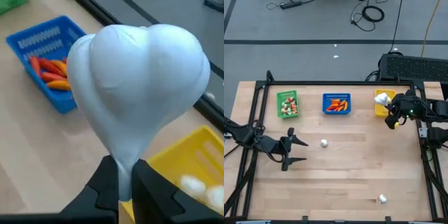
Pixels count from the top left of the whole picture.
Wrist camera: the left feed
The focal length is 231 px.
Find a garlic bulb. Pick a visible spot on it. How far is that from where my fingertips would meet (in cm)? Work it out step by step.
Where the fingertips would meet: pixel (129, 166), depth ~ 10.9 cm
Garlic bulb: pixel (138, 78), depth ~ 9.2 cm
Forward = object depth - fingertip depth = 9.2 - 10.9 = -1.7 cm
Right of the fingertips ~ 0.2 cm
Down from the fingertips ~ -3.8 cm
Distance = sqrt(forward**2 + right**2 + down**2) = sqrt((-1.7)**2 + 0.2**2 + (-3.8)**2) = 4.2 cm
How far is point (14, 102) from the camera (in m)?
0.36
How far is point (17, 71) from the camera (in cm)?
39.8
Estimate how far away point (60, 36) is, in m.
0.41
